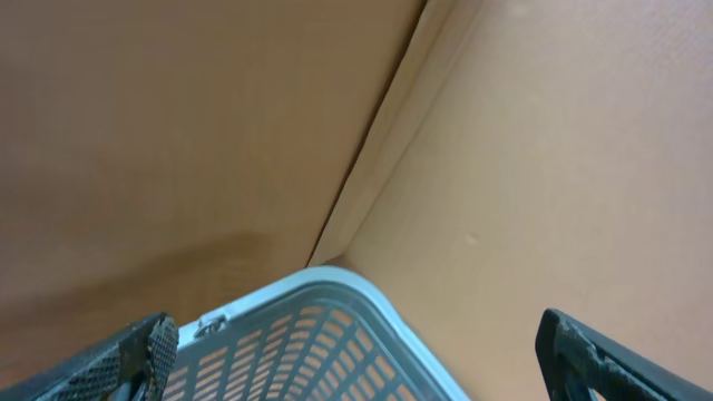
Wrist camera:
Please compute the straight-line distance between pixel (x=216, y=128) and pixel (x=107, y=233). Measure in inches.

Roughly 6.0 inches.

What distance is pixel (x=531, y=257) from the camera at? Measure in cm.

Approximately 53.4 centimeters.

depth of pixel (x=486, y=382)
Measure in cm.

It's about 64.5 centimeters away.

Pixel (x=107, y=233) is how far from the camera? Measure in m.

Pixel (x=107, y=233) sits about 0.360 meters away.

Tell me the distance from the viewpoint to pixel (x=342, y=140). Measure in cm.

The depth is 52.0 centimeters.

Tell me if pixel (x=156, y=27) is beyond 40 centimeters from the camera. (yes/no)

No

